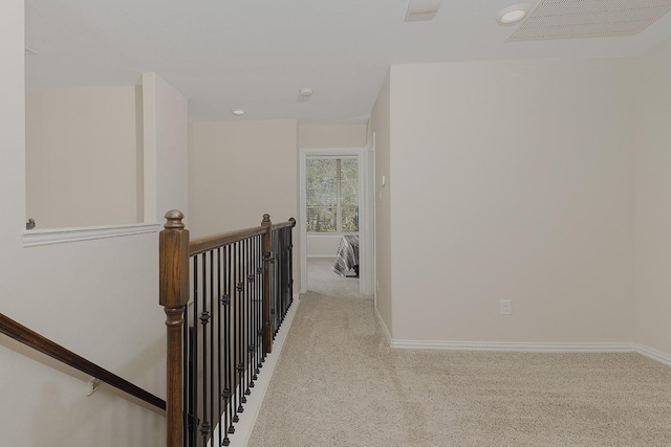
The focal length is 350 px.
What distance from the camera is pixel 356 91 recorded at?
339 centimetres

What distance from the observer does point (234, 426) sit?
1.66m

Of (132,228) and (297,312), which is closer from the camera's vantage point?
(132,228)

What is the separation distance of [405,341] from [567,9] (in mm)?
2445

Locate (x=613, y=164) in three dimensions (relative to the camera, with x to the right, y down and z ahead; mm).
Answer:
(2098, -443, 2607)

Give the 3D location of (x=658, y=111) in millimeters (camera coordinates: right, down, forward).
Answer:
(2266, -786, 2424)

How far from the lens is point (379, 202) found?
3.51m

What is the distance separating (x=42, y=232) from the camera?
1766 mm

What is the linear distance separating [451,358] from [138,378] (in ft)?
7.86

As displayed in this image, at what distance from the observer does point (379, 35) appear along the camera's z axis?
2.31 m

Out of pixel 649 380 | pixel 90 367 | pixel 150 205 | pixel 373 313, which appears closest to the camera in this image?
pixel 90 367

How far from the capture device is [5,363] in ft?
5.12

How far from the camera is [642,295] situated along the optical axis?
2.57m

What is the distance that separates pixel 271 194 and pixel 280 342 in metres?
2.16

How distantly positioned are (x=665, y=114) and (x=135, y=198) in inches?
169

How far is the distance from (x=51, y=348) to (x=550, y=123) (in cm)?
333

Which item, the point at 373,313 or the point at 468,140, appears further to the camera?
the point at 373,313

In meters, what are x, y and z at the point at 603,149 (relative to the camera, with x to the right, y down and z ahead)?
(2.02, -0.56, 2.61)

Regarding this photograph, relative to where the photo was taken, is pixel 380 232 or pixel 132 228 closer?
pixel 132 228

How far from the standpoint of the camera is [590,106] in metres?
2.61

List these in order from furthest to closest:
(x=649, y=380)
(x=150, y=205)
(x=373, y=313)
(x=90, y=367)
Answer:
(x=373, y=313) → (x=150, y=205) → (x=649, y=380) → (x=90, y=367)

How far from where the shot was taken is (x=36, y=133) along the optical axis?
339 centimetres

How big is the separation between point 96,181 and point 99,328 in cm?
172
